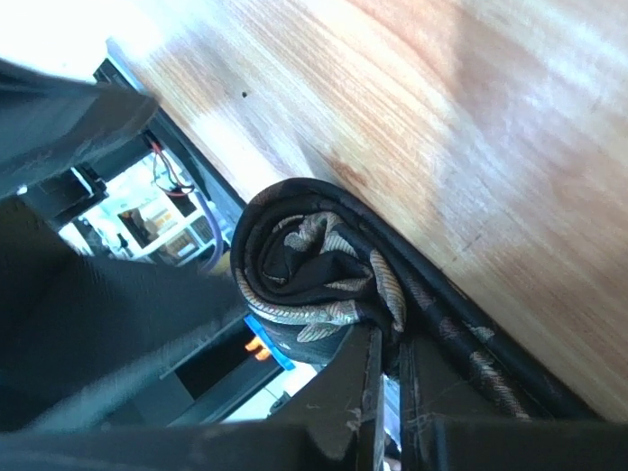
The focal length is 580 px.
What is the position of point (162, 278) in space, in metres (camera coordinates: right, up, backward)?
(-0.049, -0.014, -0.201)

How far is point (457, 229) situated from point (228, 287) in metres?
0.104

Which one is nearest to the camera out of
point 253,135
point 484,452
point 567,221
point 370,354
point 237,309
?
point 484,452

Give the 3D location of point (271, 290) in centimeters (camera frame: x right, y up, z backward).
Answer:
(-1.0, -1.3, -14.2)

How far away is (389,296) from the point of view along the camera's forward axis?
12.7 cm

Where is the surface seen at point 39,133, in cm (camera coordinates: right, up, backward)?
(-5.5, 2.0, -12.8)

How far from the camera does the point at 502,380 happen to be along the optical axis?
108mm

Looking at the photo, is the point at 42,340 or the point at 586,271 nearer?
the point at 586,271

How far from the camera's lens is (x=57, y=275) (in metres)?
0.216

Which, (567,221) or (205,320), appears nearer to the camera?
(567,221)

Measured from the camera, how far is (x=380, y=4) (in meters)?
0.073

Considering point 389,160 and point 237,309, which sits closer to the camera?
point 389,160

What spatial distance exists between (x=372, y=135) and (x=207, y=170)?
13.46 inches

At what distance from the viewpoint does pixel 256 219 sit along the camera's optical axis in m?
0.152

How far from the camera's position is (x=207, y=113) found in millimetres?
265

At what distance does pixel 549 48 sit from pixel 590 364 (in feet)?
0.185

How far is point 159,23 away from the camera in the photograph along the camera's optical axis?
0.719ft

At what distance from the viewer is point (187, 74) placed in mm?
240

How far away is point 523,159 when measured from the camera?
0.218 ft

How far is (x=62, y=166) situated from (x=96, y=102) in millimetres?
15

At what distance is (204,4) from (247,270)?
64 millimetres

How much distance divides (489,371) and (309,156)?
0.076m

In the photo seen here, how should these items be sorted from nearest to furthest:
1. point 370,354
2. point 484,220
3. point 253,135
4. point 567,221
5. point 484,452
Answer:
point 484,452
point 567,221
point 484,220
point 370,354
point 253,135
